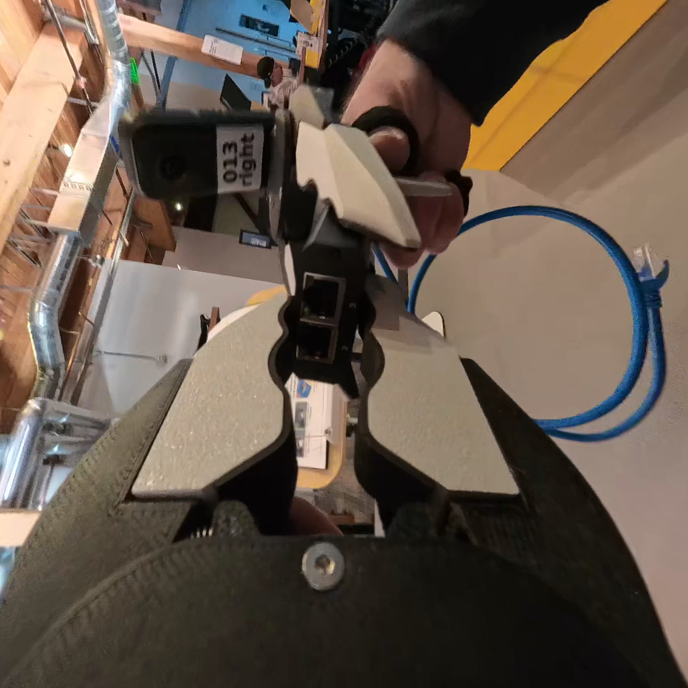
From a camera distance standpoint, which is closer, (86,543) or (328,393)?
(86,543)

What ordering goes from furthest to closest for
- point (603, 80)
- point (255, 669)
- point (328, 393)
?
point (328, 393), point (603, 80), point (255, 669)

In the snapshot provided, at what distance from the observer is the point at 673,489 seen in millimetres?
264

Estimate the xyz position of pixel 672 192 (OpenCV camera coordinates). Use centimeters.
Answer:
(25.1, -11.8, 27.6)

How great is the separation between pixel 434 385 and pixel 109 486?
7.0cm

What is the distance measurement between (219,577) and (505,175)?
1.754 feet

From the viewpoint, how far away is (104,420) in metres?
3.81

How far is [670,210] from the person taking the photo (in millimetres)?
276

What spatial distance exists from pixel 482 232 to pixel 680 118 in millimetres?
232

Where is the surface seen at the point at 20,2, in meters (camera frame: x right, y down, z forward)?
(-2.991, -3.143, 2.854)

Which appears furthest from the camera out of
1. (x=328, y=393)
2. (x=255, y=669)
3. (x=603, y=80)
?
(x=328, y=393)

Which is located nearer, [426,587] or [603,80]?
[426,587]

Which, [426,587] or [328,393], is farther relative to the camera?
[328,393]

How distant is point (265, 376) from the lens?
87mm

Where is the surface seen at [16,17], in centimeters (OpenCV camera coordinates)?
(-301.1, -299.2, 284.6)

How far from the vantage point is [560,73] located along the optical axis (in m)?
0.34

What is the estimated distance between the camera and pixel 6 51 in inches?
111.50

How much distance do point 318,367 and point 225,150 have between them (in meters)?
0.15

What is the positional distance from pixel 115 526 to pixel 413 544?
48 millimetres

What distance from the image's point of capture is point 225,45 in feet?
12.26

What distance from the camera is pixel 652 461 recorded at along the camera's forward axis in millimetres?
278

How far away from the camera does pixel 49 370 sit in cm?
308.7

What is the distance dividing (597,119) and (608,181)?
69 mm
